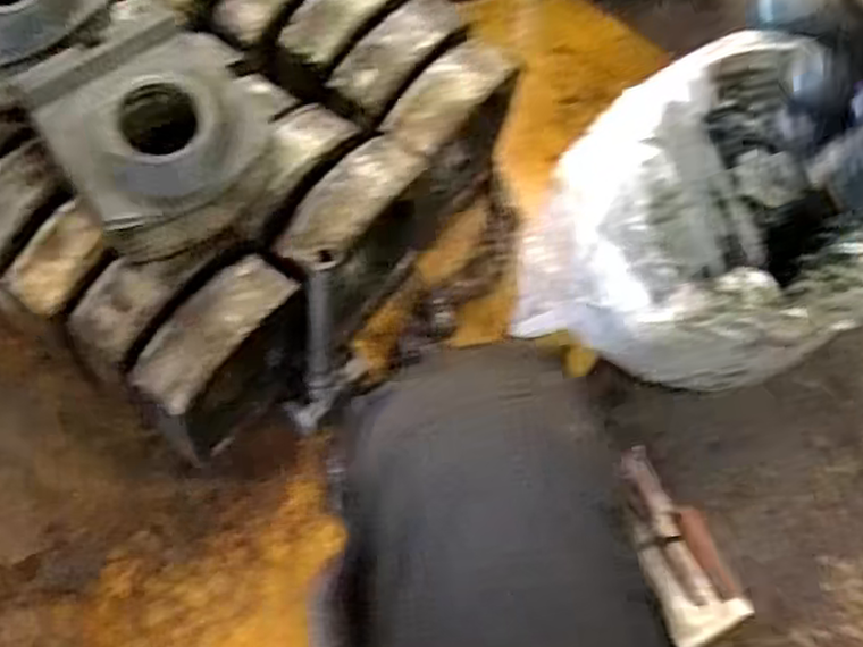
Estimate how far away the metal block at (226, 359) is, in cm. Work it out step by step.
Edge pixels: (151, 418), (301, 291)
True span ~ 18.7 cm
Span in the image = sqrt((301 - 151)**2 + (418 - 291)**2) = 197 px
Focal length ~ 820 px
Depth = focal length * true span / span in the image = 820 * 18.7 / 197 = 77.8 cm
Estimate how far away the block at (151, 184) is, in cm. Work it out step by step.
Edge pixels: (109, 24), (232, 224)
True span ~ 20.2 cm
Span in the image = sqrt((232 - 109)**2 + (224 - 24)**2) = 235 px
Depth = focal length * true span / span in the image = 820 * 20.2 / 235 = 70.5 cm
